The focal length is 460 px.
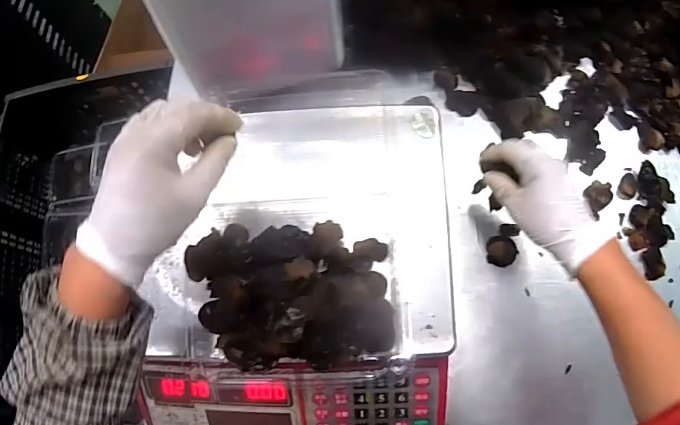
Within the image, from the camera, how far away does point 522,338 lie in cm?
43.7

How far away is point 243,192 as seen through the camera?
0.400 meters

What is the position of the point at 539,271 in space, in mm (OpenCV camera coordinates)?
(214, 62, 462)

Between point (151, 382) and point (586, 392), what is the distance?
1.475 feet

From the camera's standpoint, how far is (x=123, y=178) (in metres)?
0.237

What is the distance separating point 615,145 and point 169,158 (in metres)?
0.502

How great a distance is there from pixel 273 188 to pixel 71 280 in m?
0.201

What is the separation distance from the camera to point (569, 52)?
528 millimetres

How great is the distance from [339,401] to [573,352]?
254 mm

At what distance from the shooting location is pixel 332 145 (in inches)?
16.04

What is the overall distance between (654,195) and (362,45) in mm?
393

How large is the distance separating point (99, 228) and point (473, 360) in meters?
0.362

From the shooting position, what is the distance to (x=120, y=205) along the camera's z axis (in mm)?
236

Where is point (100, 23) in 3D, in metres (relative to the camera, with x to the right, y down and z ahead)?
(-0.867, -0.680, 1.392)

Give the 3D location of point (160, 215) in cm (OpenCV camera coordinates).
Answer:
(-10.2, 0.0, 24.7)

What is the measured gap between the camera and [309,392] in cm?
38.3

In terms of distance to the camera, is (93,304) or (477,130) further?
(477,130)

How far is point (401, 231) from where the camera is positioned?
37.3 cm

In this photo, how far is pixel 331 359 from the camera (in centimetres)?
32.0
